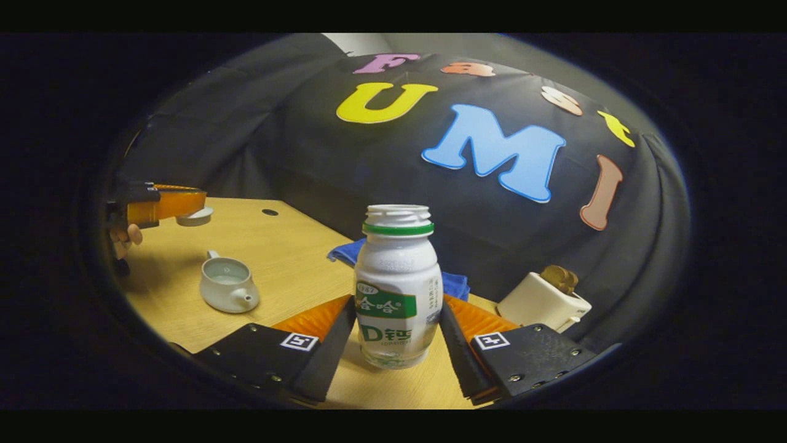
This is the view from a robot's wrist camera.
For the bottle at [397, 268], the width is 5.5cm.
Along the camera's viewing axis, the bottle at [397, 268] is 11.0cm out.
